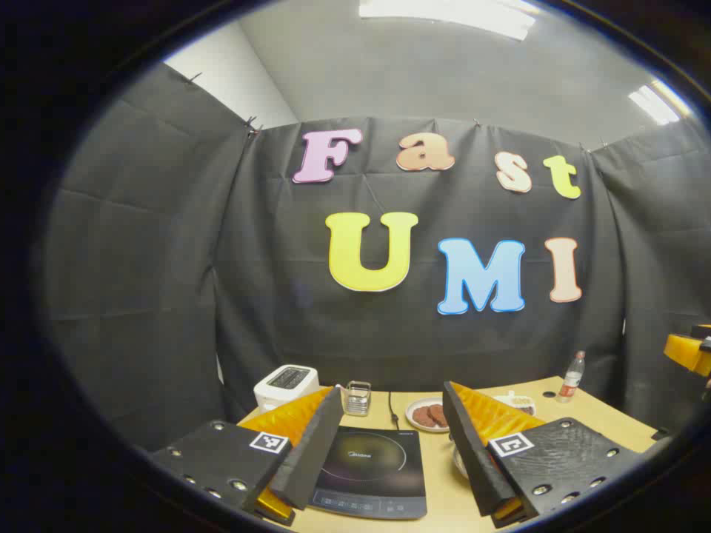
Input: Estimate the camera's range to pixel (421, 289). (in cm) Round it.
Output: Roughly 86 cm.
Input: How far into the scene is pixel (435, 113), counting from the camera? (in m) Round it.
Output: Roughly 1.89 m.
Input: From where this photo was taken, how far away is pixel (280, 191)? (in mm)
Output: Roughly 978 mm.
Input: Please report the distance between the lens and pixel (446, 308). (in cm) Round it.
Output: Roughly 84 cm.
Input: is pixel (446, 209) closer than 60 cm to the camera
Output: No.
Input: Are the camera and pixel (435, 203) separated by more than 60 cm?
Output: Yes.
